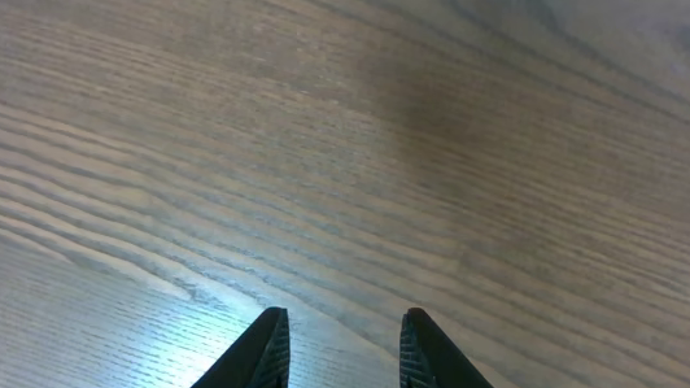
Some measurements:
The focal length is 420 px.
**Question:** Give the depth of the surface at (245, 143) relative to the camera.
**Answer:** 26.1 centimeters, roughly.

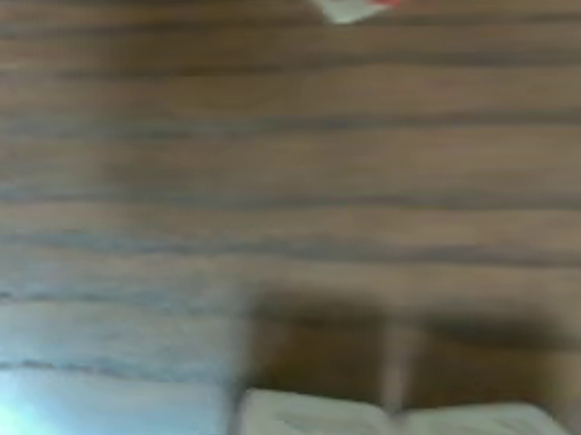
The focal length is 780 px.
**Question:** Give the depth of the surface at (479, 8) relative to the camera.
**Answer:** 15.9 centimeters, roughly.

